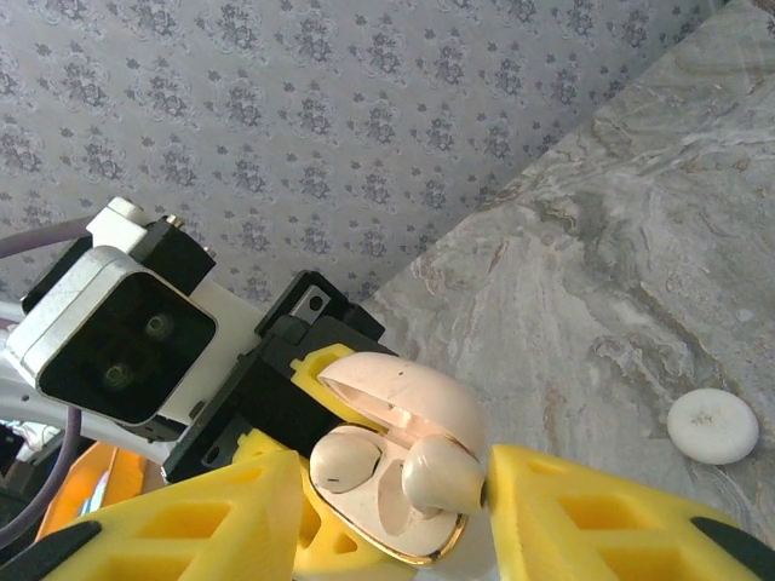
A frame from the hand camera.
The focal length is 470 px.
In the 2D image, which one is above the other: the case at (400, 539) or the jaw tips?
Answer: the jaw tips
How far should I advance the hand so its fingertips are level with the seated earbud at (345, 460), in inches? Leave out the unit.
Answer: 0.6
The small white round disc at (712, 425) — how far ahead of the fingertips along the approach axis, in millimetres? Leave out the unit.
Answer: 162
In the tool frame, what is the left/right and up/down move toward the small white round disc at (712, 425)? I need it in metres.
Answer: right 0.205, then down 0.132
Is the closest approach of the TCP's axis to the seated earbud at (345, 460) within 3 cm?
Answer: yes
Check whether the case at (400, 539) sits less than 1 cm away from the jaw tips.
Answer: no
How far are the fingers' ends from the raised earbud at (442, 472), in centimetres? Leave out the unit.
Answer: 1.0
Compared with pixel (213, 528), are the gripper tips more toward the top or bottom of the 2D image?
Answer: top
